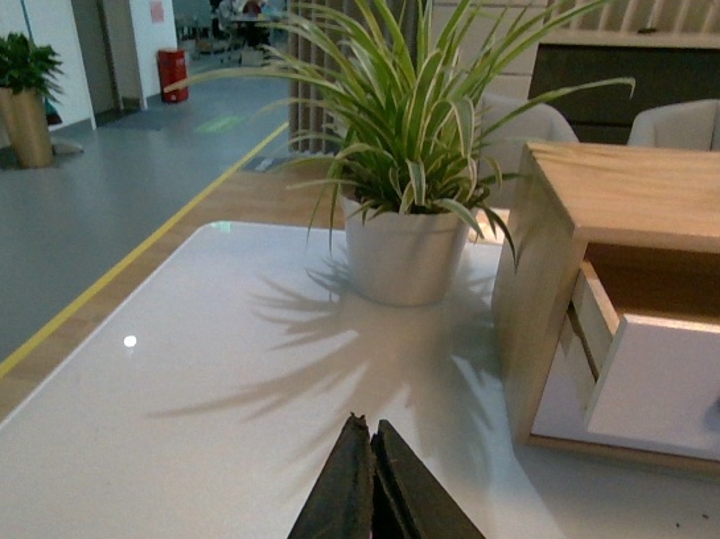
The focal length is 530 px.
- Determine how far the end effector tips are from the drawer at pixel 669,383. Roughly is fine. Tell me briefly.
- The drawer at pixel 669,383 sits 26 cm from the gripper's fingertips.
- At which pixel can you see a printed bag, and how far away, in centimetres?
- The camera can't see the printed bag from here.
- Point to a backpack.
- The camera can't see the backpack from here.
